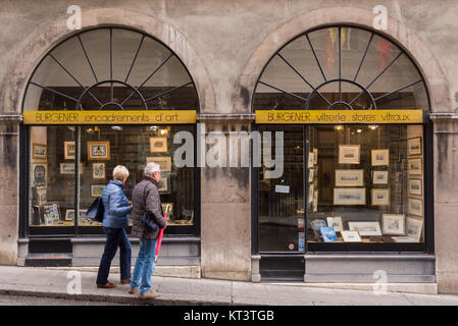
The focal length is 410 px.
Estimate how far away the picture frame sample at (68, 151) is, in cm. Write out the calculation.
Edge pixels: (69, 140), (69, 159)
Actual size ≈ 38.8 cm
Size in the image = 159 - 140 = 19 px
Distance = focal length * actual size / size in the image = 410 * 38.8 / 19 = 837.3 cm
